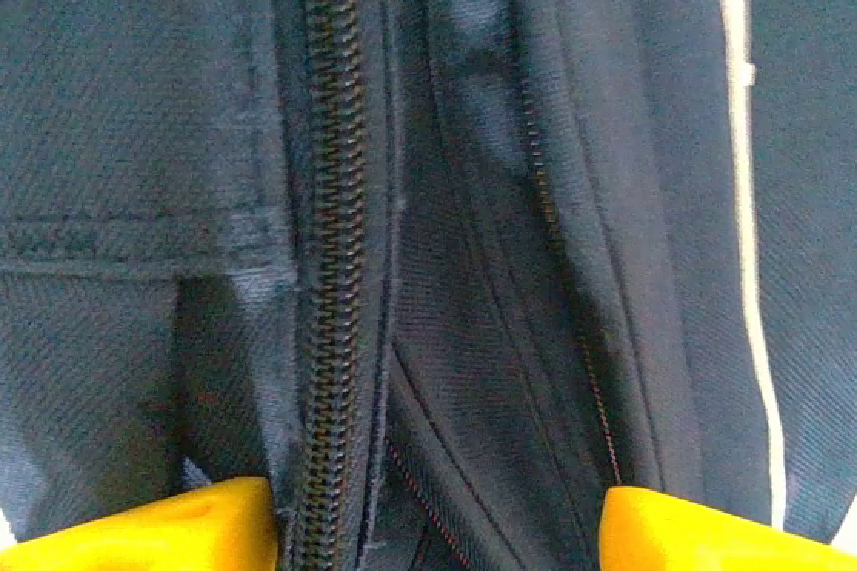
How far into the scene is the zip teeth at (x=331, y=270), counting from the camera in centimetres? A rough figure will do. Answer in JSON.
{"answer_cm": 7}
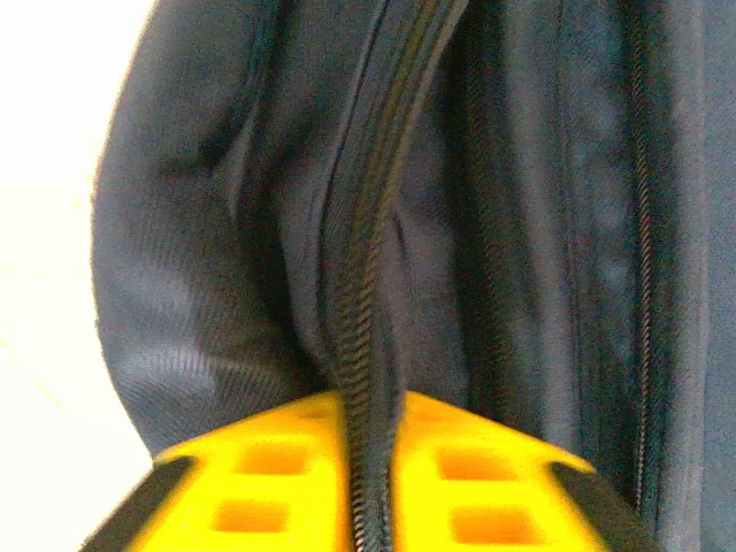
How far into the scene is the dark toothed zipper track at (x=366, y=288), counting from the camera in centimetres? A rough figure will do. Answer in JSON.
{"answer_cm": 8}
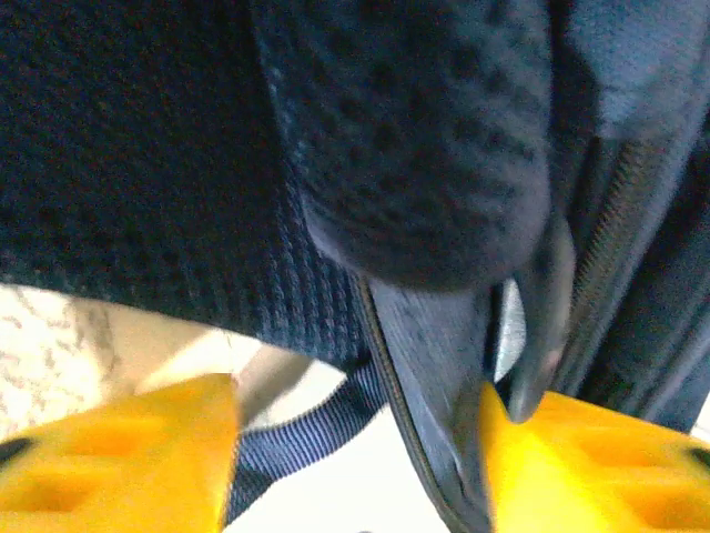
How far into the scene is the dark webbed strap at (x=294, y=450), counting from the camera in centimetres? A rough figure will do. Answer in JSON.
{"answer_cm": 11}
